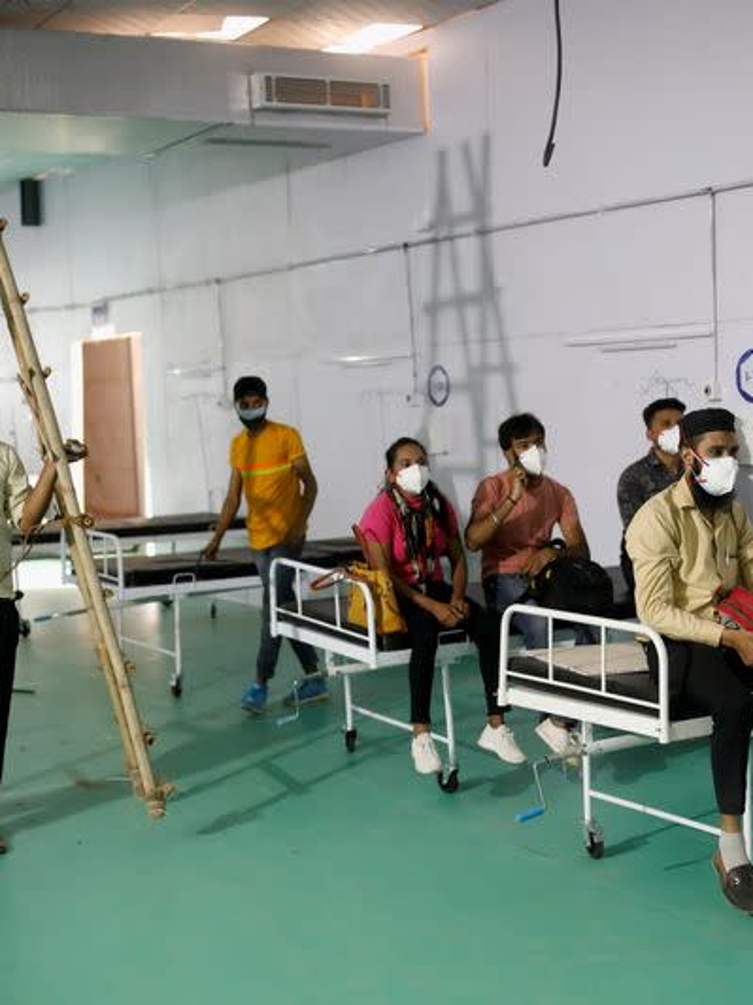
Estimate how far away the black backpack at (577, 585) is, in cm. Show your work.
Edge pixels: (530, 590), (615, 603)
Real span ≈ 35.1 cm
Apparent span = √((615 - 530)² + (603 - 590)²) = 86 px
Focal length ≈ 1510 px
Distance from the camera = focal length · real span / apparent span = 1510 · 35.1 / 86 = 616.3 cm
